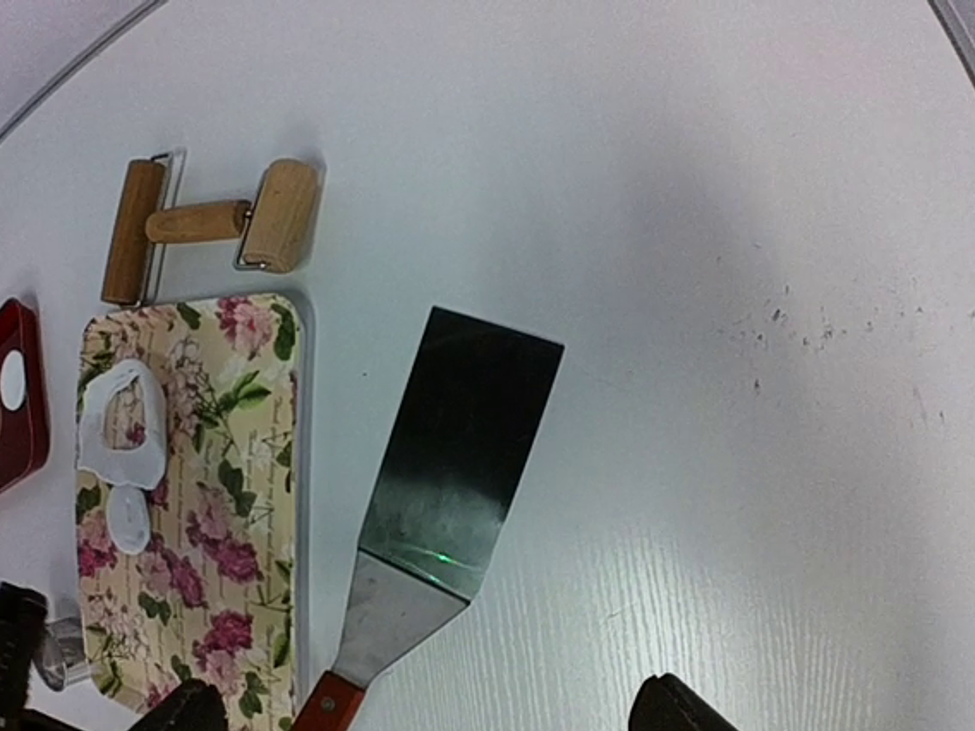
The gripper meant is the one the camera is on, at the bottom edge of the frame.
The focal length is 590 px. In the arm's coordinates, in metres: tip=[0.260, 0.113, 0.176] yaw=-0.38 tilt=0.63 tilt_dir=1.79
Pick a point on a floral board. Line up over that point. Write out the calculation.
Floral board: at (196, 608)
Going straight down, the gripper lands at: (589, 542)
Error right in the image ≈ -0.243 m
Error up in the image ≈ -0.062 m
Image right, in the arm's axes = (cos(yaw), sin(yaw)) = (cos(-0.38), sin(-0.38)) = (0.929, -0.371)
Image up, in the arm's axes = (-sin(yaw), cos(yaw)) = (0.371, 0.929)
Move = error right × image right + error up × image up = -0.243 × (0.929, -0.371) + (-0.062) × (0.371, 0.929) = (-0.249, 0.033) m
Goal = tip + move = (0.260, 0.113) + (-0.249, 0.033) = (0.011, 0.146) m
Distance to move = √((-0.249)² + 0.033²) = 0.251 m
Lined up to begin with (within 0.02 m)? 0.251 ≥ 0.02, so no
